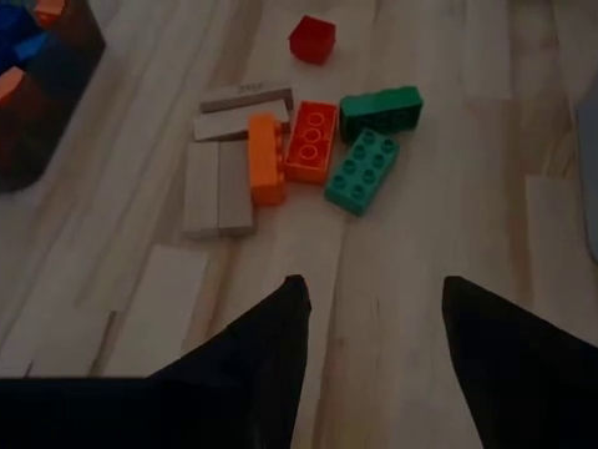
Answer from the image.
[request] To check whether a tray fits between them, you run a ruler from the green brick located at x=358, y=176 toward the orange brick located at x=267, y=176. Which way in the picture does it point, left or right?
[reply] left
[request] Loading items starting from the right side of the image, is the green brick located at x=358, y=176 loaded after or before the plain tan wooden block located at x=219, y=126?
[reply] before
